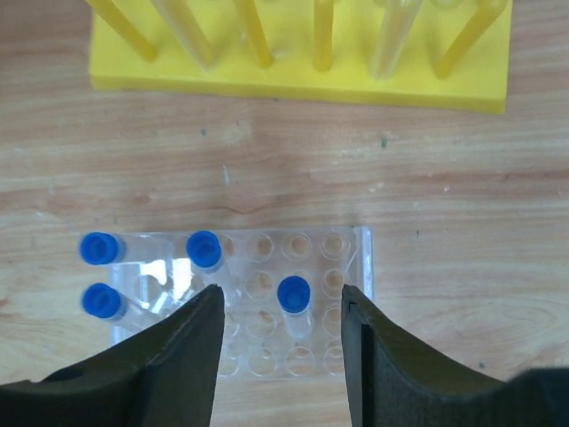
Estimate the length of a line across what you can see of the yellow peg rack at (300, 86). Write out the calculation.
True size ≈ 22.8 cm
Opposite edges: (90, 57), (508, 57)
Size in pixels = 508 - 90 = 418 px
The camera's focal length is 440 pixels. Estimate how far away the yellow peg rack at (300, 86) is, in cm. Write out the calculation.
Depth = focal length * true size / size in pixels = 440 * 22.8 / 418 = 24.0 cm
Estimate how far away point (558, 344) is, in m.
0.238
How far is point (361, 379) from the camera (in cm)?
10.1
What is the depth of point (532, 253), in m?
0.240
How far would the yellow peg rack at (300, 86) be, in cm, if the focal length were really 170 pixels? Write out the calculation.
Depth = focal length * true size / size in pixels = 170 * 22.8 / 418 = 9.3 cm
